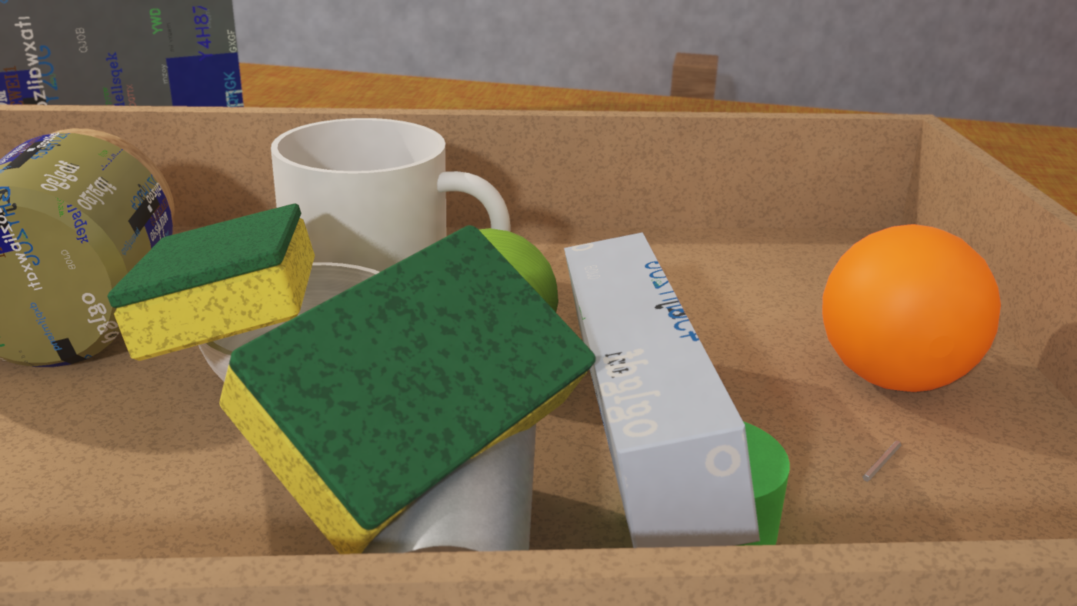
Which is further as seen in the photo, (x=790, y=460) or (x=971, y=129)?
(x=971, y=129)

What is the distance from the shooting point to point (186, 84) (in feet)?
2.41

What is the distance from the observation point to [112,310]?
444 mm

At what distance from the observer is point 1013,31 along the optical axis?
3347 millimetres

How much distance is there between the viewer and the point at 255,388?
0.944ft

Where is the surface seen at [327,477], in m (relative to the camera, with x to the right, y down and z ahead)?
(-0.060, 0.049, 0.281)

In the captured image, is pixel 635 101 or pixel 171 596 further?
pixel 635 101

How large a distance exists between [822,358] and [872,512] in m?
0.12

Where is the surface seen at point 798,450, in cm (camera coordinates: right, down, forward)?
(11.0, 6.2, 42.1)

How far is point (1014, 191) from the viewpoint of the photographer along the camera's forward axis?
19.99 inches

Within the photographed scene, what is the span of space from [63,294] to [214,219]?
0.581 feet

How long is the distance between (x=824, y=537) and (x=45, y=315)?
0.34 m

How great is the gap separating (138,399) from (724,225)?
36.4 centimetres

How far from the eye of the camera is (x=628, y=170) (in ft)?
2.01

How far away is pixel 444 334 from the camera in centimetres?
32.2

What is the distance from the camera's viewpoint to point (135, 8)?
2.287 feet
